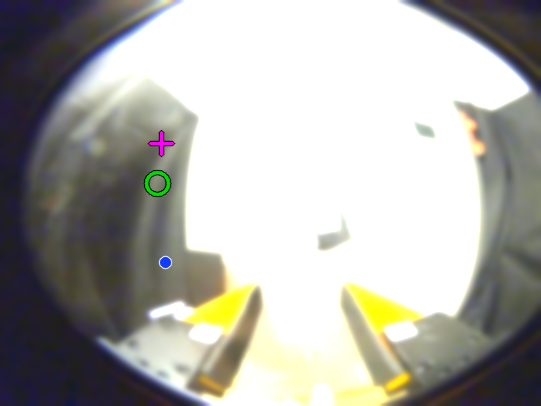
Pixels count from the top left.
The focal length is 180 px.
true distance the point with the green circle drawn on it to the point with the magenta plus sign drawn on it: 7.3 inches
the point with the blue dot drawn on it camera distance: 25.2 inches
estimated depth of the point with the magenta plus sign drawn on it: 24.8 inches
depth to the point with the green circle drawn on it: 25.2 inches
